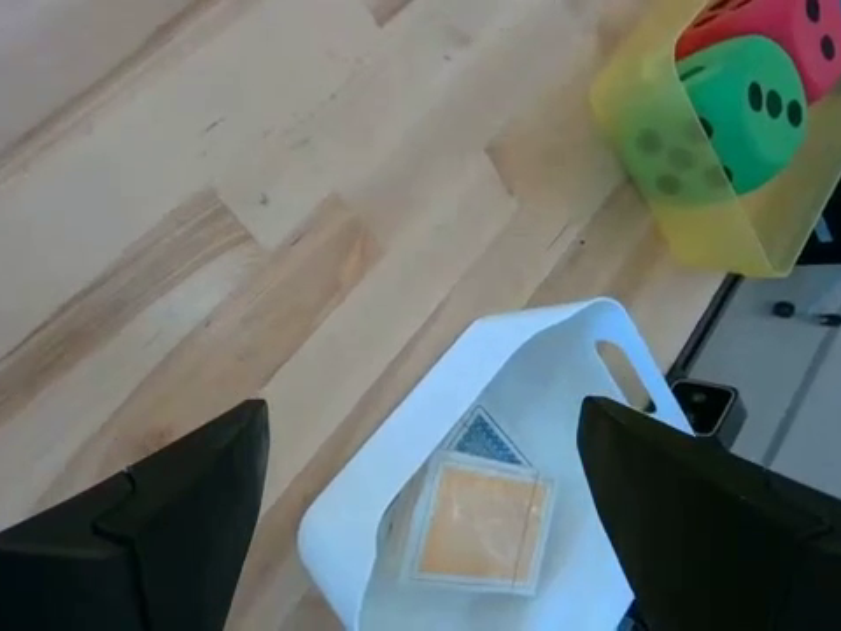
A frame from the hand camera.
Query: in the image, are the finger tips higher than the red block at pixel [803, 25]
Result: no
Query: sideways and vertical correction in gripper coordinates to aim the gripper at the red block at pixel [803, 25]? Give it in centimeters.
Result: right: 26.0 cm; up: 11.0 cm
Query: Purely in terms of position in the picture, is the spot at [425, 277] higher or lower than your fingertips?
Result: higher
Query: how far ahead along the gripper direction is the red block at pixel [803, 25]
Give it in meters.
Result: 0.305 m
